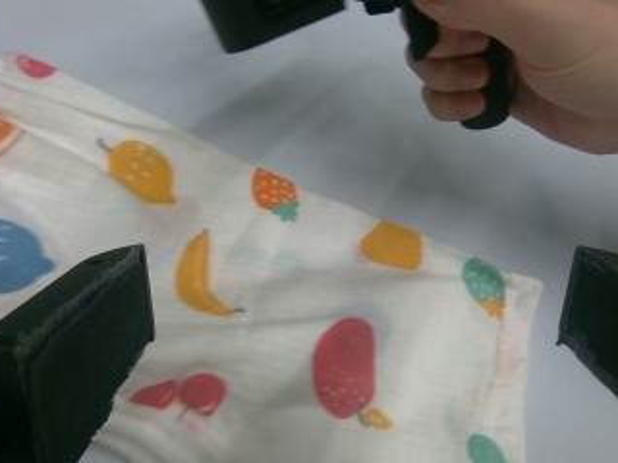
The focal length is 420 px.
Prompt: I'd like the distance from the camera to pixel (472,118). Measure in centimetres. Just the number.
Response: 19.5

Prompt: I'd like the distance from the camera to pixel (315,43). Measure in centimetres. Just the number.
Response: 29.7

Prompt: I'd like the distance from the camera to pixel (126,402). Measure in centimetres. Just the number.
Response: 13.4

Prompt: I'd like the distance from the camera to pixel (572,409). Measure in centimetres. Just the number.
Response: 17.9

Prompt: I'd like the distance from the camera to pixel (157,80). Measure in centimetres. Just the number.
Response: 23.6

